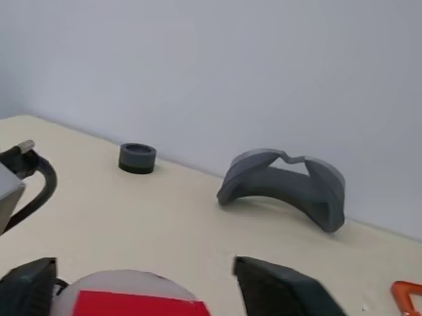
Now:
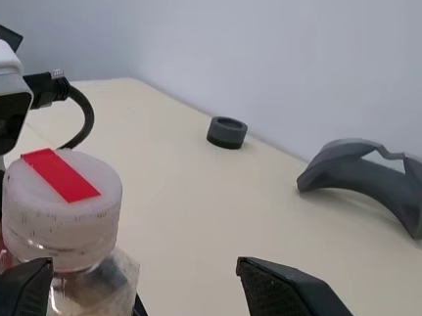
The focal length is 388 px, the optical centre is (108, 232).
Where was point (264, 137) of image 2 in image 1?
[173, 157]
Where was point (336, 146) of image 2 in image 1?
[245, 158]
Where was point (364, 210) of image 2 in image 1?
[279, 213]
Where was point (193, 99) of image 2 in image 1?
[94, 128]
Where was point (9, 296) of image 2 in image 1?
on the gripper
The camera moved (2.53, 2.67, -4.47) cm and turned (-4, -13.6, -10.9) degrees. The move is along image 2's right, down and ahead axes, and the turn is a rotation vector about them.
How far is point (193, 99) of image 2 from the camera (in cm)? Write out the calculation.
Same point in image 1: (94, 128)
Lens distortion: small
Without the rotation = (94, 128) rotated by (4, 13.6, 10.9) degrees = (211, 103)
Parallax in x = 211 - 193 = 18 px
Pixels from centre = 211 - 108 = 103 px
Depth = (focal length × move right - pixels from centre × move ahead) / parallax = (388 × 2.53 - 103 × (-4.47)) / 18 = (981.64 - (-460.41)) / 18 = 1442.05 / 18 = 80.1 cm
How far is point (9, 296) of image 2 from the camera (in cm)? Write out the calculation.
Same point in image 1: it moves with the camera, so can't triangulate
Depth by eye ≈ 7.6 cm
